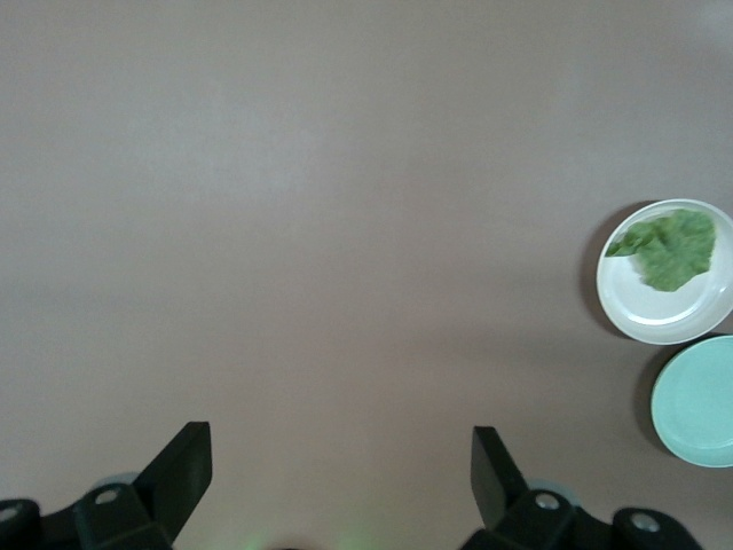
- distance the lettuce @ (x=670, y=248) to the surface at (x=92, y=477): 92 centimetres
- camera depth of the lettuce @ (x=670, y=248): 59 centimetres
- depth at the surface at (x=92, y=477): 69 centimetres
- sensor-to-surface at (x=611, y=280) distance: 61 centimetres
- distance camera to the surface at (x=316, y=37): 57 centimetres
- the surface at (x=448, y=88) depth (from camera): 58 centimetres
